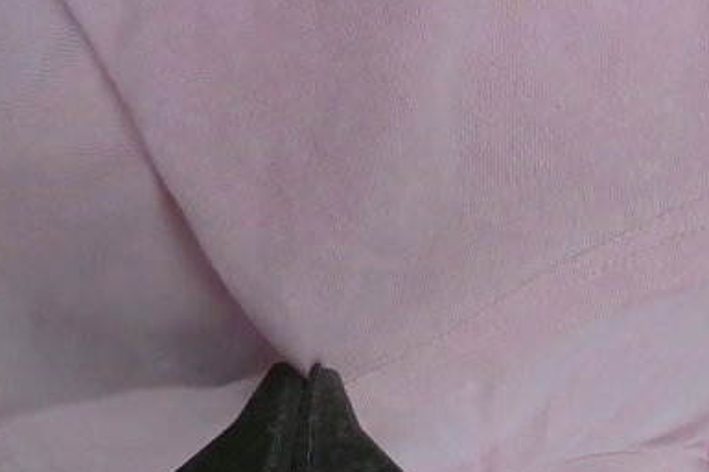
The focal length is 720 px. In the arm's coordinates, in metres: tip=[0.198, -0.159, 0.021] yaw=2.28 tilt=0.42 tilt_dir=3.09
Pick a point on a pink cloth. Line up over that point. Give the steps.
Pink cloth: pixel (523, 137)
Going straight down, the gripper lands at: (295, 353)
Offset right in the picture ≈ 0.048 m
Offset up in the picture ≈ 0.045 m
Picture right, in the arm's axes = (cos(yaw), sin(yaw)) = (cos(2.28), sin(2.28)) = (-0.651, 0.759)
Picture up, in the arm's axes = (-sin(yaw), cos(yaw)) = (-0.759, -0.651)
Move = offset right × picture right + offset up × picture up = 0.048 × (-0.651, 0.759) + 0.045 × (-0.759, -0.651) = (-0.065, 0.007) m
Target = tip + move = (0.198, -0.159) + (-0.065, 0.007) = (0.133, -0.152) m
Length of the move = √((-0.065)² + 0.007²) = 0.065 m
Lined up to begin with (within 0.02 m)? 0.065 ≥ 0.02, so no
